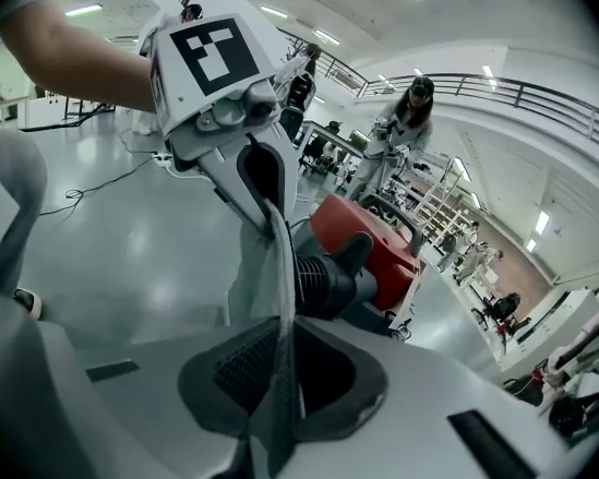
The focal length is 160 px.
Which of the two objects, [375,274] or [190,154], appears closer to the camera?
[190,154]

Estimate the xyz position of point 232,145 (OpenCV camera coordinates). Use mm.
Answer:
(-55, -78, 119)

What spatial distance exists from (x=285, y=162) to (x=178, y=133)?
0.324 ft

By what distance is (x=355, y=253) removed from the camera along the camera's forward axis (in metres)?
0.176

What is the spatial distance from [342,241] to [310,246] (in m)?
0.055

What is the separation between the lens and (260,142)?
0.134 meters

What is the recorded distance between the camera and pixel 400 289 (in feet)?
0.681

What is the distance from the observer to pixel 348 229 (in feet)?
0.740

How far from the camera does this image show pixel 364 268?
0.210 meters

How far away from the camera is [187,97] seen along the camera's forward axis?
7.0 cm

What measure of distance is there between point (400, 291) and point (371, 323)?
62mm

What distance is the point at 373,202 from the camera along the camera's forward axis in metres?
0.307

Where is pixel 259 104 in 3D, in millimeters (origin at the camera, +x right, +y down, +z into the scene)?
(-29, -101, 99)

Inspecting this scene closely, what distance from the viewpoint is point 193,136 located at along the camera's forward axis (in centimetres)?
9.6

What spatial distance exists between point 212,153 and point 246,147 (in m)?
0.030

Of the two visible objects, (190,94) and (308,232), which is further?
(308,232)

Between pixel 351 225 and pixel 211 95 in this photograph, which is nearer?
pixel 211 95

